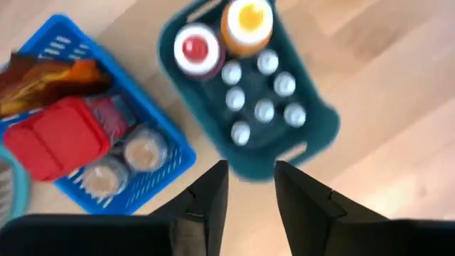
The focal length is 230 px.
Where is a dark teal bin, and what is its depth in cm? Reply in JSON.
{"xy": [312, 139], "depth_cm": 21.0}
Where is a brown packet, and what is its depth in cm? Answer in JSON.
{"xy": [49, 75], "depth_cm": 14.1}
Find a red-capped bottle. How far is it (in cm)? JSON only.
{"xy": [195, 48], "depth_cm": 13.4}
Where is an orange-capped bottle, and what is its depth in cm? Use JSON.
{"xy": [247, 17], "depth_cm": 13.0}
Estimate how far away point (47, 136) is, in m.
0.160
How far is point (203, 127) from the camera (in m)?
0.188
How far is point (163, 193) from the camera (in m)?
0.269
